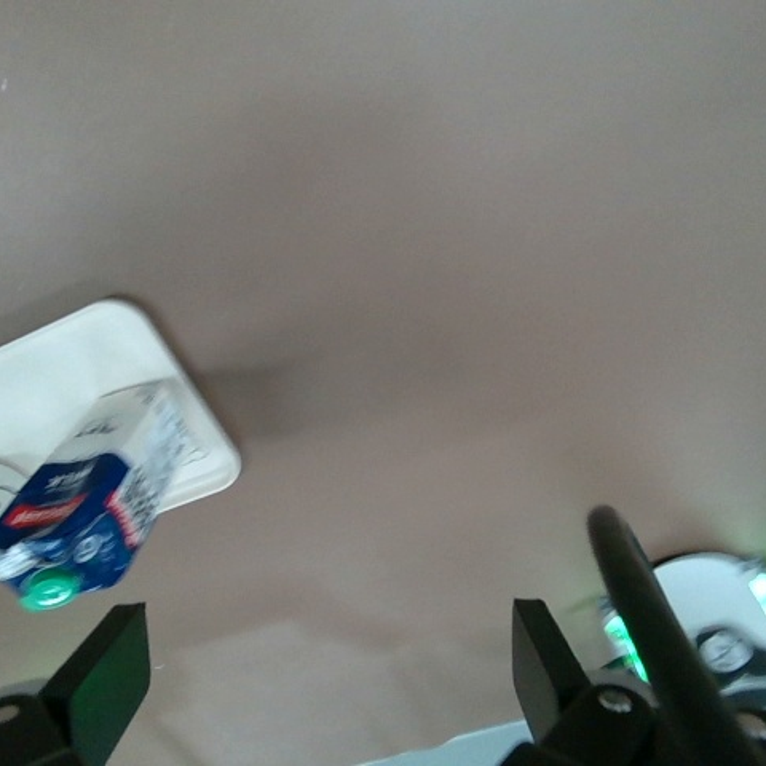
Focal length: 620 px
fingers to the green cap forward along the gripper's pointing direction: 0.237 meters.
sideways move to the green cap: 0.201 meters left.
